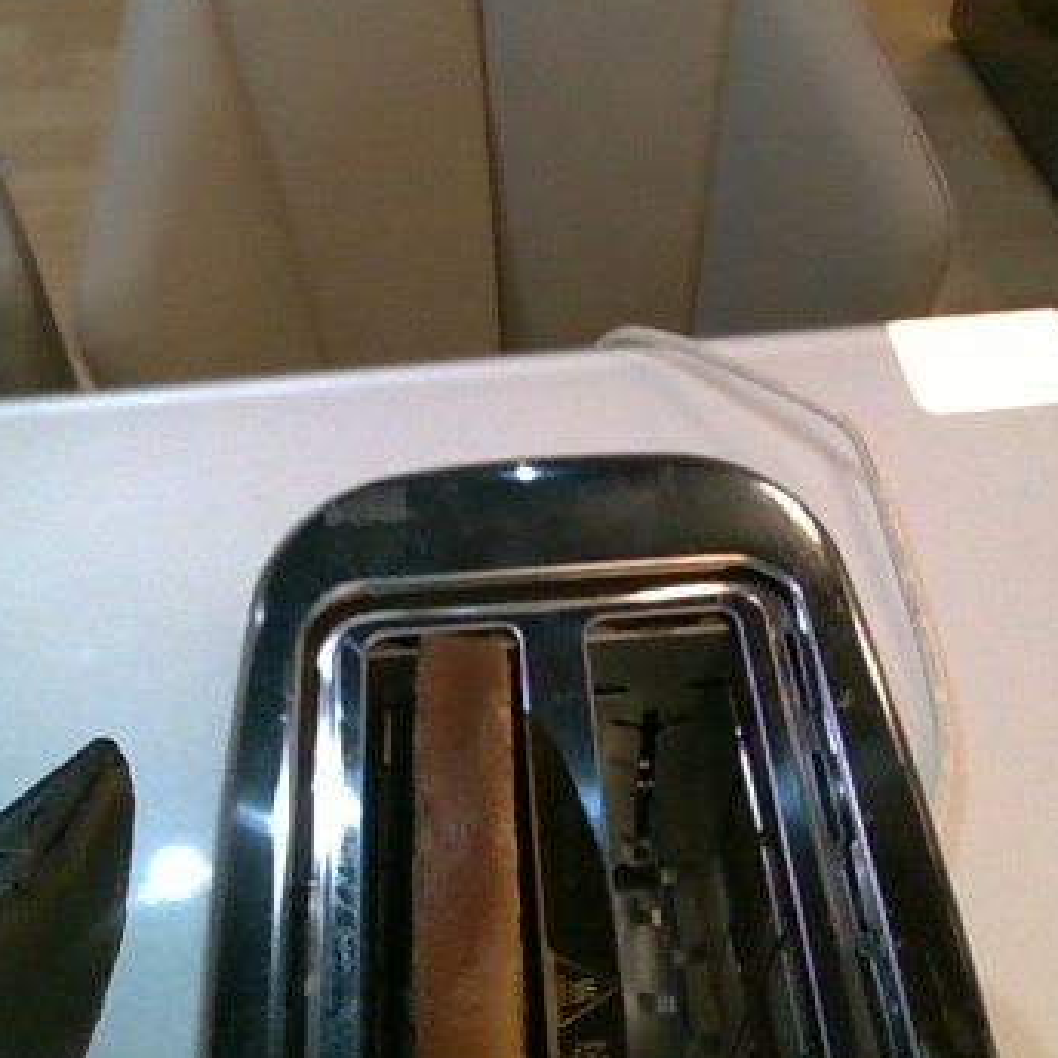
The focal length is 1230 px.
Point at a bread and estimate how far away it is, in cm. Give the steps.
Position in the image: (465, 810)
Edge pixels: (414, 939), (522, 936)
Size in pixels = √((522 - 414)² + (939 - 936)²) = 108 px
Actual size ≈ 1.9 cm
Distance from the camera = focal length · actual size / size in pixels = 1230 · 1.9 / 108 = 21.6 cm
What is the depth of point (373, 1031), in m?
0.241
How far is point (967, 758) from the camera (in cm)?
48.7
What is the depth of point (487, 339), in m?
0.830
